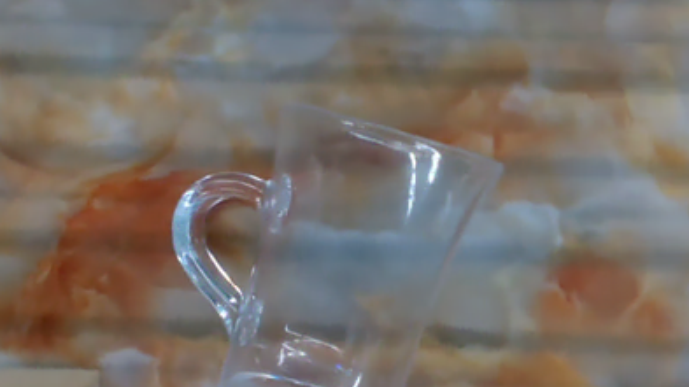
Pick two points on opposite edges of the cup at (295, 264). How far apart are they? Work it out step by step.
Real size ≈ 12.7 cm
Edge pixels: (175, 211), (427, 322)
Apparent size = √((427 - 175)² + (322 - 211)²) = 275 px
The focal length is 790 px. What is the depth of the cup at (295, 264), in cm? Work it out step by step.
Distance = focal length × real size / apparent size = 790 × 12.7 / 275 = 36.5 cm
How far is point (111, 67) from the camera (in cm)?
36.7
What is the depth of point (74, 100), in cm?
36.8
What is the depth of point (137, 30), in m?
0.366
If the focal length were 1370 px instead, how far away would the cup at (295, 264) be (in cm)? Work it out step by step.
Distance = focal length × real size / apparent size = 1370 × 12.7 / 275 = 63.3 cm
